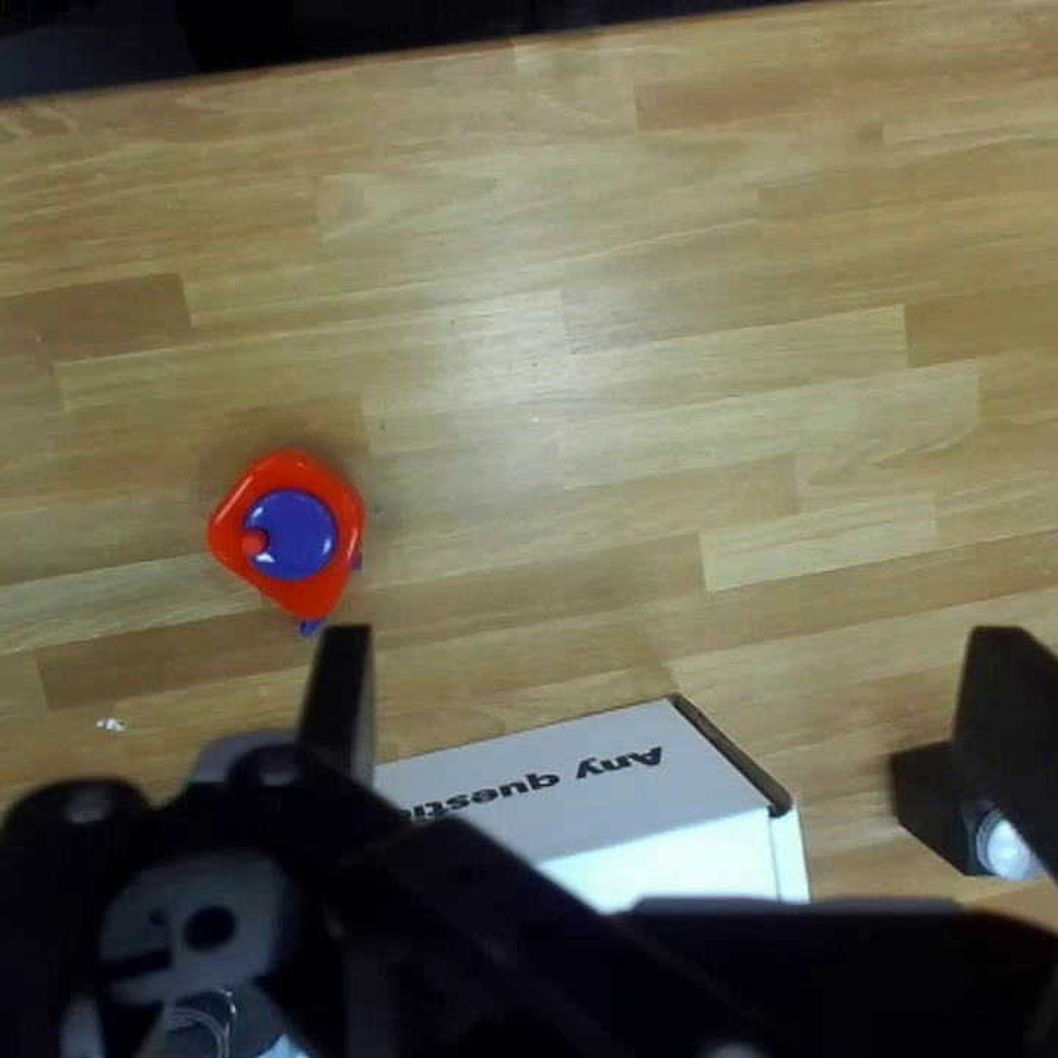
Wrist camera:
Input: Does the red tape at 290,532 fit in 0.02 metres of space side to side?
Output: No
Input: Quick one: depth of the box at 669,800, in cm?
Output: 37.3 centimetres
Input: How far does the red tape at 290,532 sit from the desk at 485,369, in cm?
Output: 10.2 centimetres
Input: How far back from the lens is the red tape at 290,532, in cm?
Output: 39.7 centimetres
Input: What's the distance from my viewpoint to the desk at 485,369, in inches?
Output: 16.9 inches
